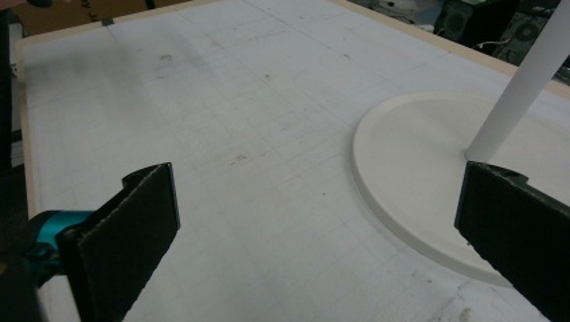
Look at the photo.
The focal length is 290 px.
Between point 477,141 and point 445,244, the nearer to the camera turns out to be point 445,244.
The z-distance from the camera to point 205,52 is 41.5 cm.
Point 460,242 lies at roughly 19.2 cm from the camera.
Of point 105,36 and point 440,218, the one nearer the lens is point 440,218.
distance from point 445,244 to point 299,168 is roughly 12.4 cm
Point 299,168 lies at roughly 25.7 cm from the camera.
